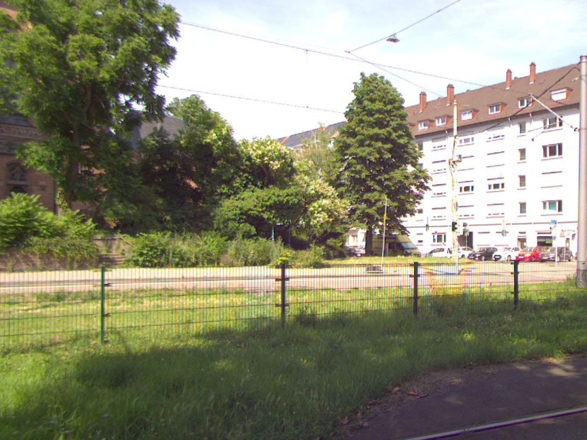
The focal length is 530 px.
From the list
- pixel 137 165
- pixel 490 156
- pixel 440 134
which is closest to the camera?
pixel 137 165

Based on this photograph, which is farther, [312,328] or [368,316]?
[368,316]

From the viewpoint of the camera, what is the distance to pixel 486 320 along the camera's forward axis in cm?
893

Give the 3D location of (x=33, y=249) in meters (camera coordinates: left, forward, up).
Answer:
(12.15, 27.26, -1.39)

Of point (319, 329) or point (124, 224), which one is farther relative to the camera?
point (124, 224)

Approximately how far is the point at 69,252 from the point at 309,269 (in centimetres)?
1181

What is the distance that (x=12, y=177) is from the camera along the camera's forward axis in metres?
43.4

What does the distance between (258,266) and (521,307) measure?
2089cm

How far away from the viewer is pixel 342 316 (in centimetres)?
913

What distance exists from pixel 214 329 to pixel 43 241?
21.8 metres

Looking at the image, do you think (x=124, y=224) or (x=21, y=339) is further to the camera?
(x=124, y=224)

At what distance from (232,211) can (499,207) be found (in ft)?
116

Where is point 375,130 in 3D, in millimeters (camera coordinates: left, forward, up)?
(-7178, 46073, 7520)

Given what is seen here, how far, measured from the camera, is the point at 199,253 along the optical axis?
3182cm

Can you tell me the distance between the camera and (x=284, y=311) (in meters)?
10.5

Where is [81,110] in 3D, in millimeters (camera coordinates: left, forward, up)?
(11722, 32278, 5917)

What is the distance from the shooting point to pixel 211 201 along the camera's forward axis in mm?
36943

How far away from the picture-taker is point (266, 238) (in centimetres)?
3584

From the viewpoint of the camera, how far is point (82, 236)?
2872 cm

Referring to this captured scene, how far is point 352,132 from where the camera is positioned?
48.2 m

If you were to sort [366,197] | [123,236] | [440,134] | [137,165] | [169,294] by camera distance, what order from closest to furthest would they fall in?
[169,294]
[123,236]
[137,165]
[366,197]
[440,134]

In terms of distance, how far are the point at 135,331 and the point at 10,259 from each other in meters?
21.3

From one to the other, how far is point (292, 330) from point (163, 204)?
30.1m
